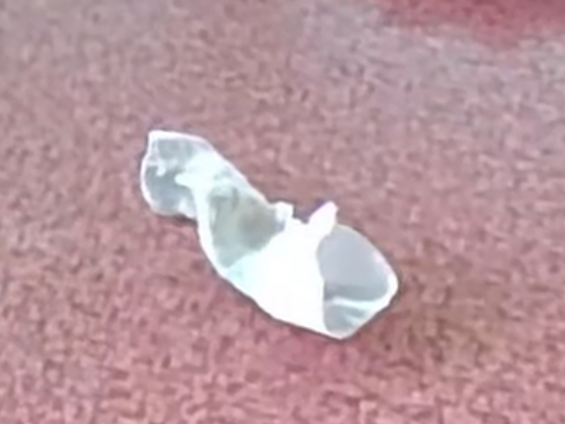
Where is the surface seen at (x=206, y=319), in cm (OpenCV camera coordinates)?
(-2.7, 3.7, 45.2)

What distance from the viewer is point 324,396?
1.415 ft

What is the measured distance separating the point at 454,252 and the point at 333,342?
60 mm

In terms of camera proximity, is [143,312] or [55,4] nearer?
[143,312]

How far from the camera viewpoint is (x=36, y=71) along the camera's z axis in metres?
0.527

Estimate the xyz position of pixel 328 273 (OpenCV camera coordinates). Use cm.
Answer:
(1.6, 2.1, 43.9)

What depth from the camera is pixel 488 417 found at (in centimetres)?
42.6

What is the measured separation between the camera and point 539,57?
528 mm

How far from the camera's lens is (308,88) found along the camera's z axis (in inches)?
20.42

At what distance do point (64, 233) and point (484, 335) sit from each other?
0.519 ft

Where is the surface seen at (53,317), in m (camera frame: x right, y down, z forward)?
(-0.080, 0.037, 0.453)

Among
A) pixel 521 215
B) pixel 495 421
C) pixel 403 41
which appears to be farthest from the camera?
pixel 403 41

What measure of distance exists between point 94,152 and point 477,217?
0.493 feet

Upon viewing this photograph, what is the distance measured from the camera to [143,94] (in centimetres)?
51.8

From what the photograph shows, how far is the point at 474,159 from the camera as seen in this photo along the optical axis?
49.4 cm

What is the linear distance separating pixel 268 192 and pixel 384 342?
0.252 ft

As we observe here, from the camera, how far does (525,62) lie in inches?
20.69

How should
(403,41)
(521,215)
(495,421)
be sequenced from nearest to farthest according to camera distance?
(495,421), (521,215), (403,41)

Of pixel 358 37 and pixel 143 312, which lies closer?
pixel 143 312

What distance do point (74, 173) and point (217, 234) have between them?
7.0 cm

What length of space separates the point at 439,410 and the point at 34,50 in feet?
0.758

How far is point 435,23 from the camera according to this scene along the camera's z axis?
540 millimetres
